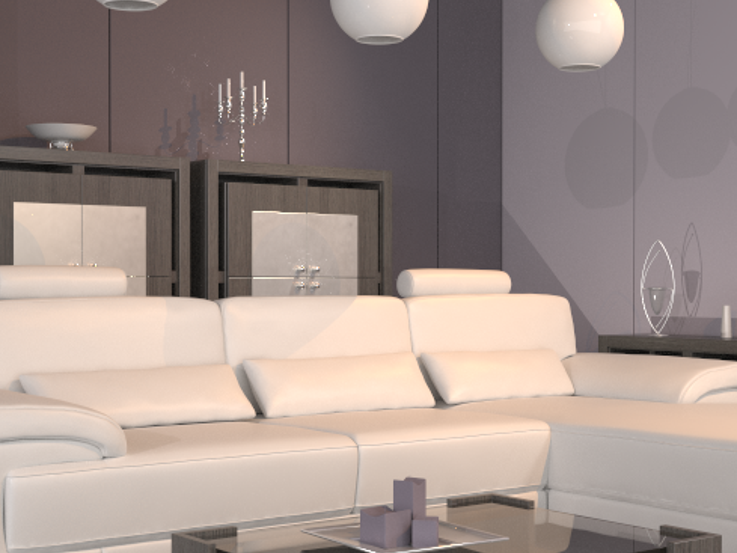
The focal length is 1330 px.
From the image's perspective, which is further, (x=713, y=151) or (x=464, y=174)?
(x=464, y=174)

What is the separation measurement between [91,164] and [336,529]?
11.0 ft

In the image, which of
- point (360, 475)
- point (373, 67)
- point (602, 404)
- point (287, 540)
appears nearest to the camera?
point (287, 540)

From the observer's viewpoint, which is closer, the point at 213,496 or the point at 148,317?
the point at 213,496

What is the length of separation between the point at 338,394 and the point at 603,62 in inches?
59.8

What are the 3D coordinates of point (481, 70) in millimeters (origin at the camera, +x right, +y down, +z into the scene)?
(644, -1177, 7641)

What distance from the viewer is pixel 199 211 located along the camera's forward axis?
6.15m

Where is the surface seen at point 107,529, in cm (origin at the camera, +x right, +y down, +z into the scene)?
(-62, 60, 313)

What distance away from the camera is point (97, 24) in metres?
6.19

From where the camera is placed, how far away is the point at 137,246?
5853mm

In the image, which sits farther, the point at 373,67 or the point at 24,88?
the point at 373,67

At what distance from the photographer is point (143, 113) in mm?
6338

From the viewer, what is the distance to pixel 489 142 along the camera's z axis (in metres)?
7.67

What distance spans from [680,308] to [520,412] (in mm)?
2719

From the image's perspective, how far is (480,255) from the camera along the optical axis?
7.63 meters

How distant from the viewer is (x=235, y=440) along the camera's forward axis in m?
3.40

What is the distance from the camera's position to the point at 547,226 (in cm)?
742

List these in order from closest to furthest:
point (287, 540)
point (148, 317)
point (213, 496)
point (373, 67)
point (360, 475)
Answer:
point (287, 540)
point (213, 496)
point (360, 475)
point (148, 317)
point (373, 67)

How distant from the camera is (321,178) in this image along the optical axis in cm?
649

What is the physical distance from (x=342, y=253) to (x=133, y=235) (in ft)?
3.73

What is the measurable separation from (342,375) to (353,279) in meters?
2.37

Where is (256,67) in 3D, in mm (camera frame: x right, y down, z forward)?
(-561, -1052, 6723)

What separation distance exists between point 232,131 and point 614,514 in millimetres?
3430
